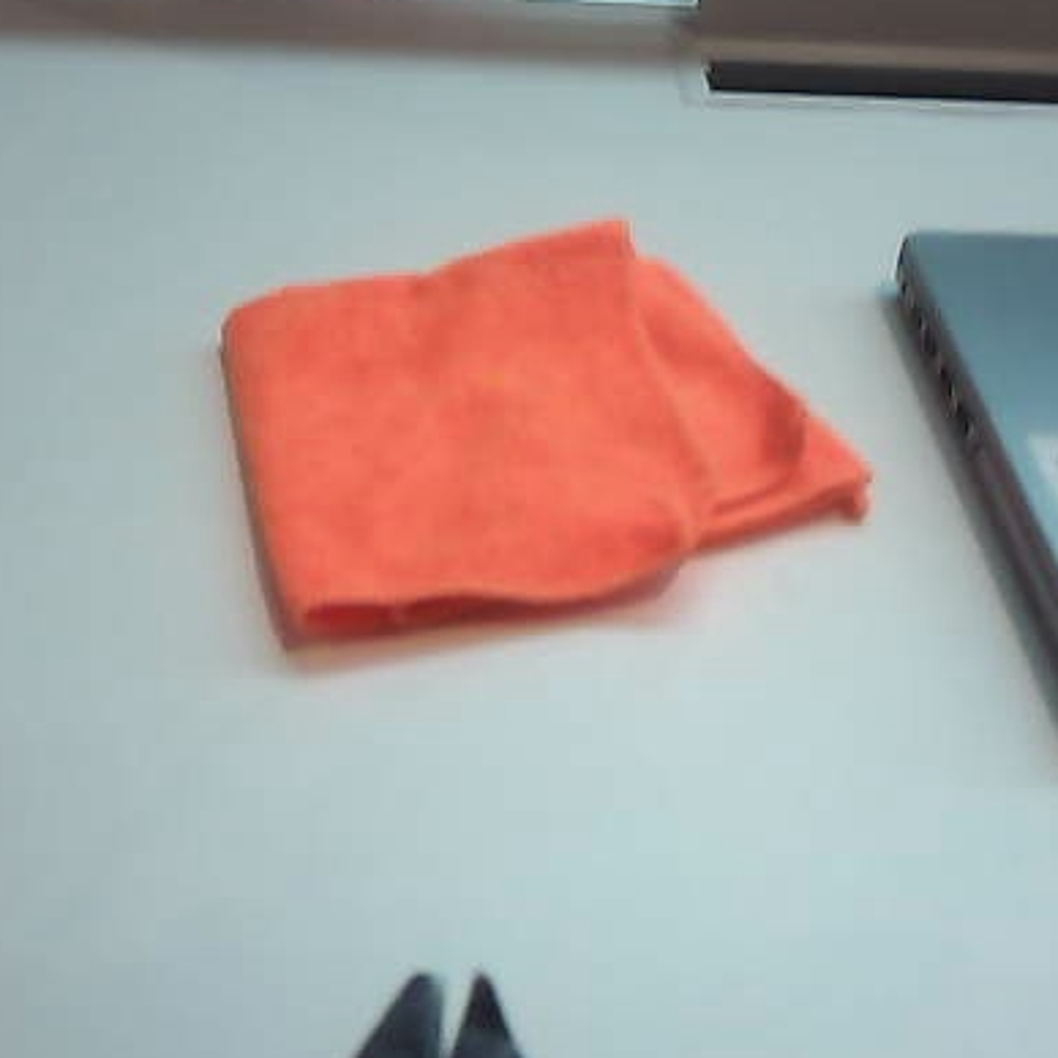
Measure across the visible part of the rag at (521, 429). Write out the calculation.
Real size ≈ 16.2 cm
Edge pixels: (247, 488), (775, 376)
Apparent size = sqrt((775 - 247)^2 + (488 - 376)^2) = 540 px
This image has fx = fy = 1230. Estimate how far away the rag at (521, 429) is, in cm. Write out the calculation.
Distance = focal length * real size / apparent size = 1230 * 16.2 / 540 = 36.9 cm
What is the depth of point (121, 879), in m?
0.248
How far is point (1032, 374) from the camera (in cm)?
37.6
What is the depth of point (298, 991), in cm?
23.1
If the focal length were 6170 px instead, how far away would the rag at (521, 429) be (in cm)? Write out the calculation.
Distance = focal length * real size / apparent size = 6170 * 16.2 / 540 = 185.1 cm
